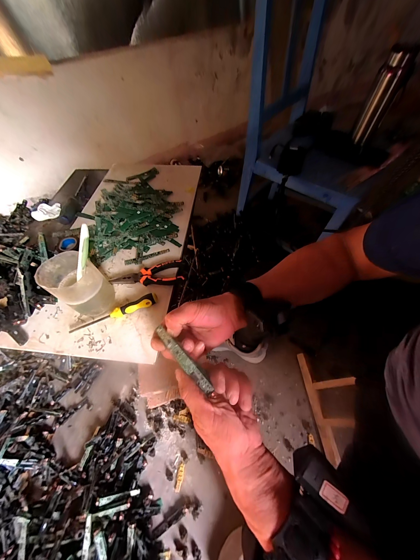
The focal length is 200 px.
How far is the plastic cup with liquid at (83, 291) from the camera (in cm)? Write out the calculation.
Edge pixels: (46, 260), (112, 309)
Actual span across the line of sight ≈ 14.5 cm
Span in the image = √((112 − 46)² + (309 − 260)²) = 82 px
Depth = focal length × actual span / span in the image = 200 × 14.5 / 82 = 35.4 cm
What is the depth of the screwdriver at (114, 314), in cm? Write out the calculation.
Edge pixels: (69, 332), (156, 297)
Actual span across the line of sight ≈ 17.5 cm
Span in the image = √((156 − 69)² + (332 − 297)²) = 94 px
Depth = focal length × actual span / span in the image = 200 × 17.5 / 94 = 37.2 cm
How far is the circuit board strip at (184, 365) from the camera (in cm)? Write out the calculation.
Edge pixels: (156, 329), (213, 392)
Actual span across the line of sight ≈ 10.3 cm
Span in the image = √((213 − 156)² + (392 − 329)²) = 85 px
Depth = focal length × actual span / span in the image = 200 × 10.3 / 85 = 24.2 cm
